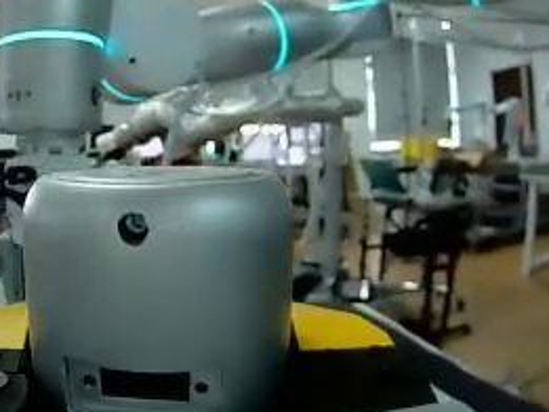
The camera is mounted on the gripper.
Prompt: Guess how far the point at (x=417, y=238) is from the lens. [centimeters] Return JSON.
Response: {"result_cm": 249.3}

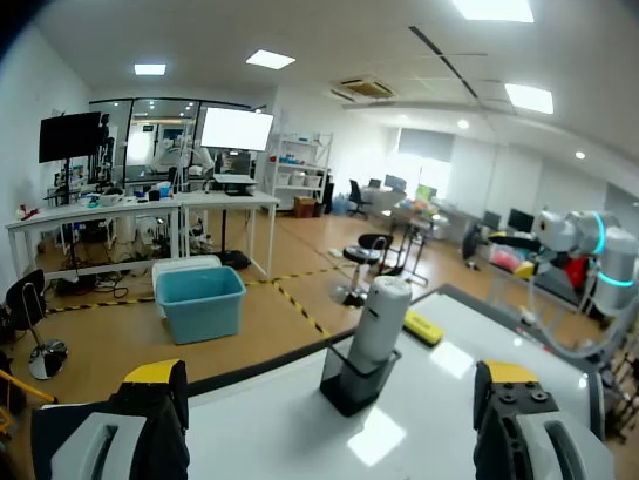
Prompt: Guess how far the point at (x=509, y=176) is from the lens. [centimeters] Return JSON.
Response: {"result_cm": 342.6}

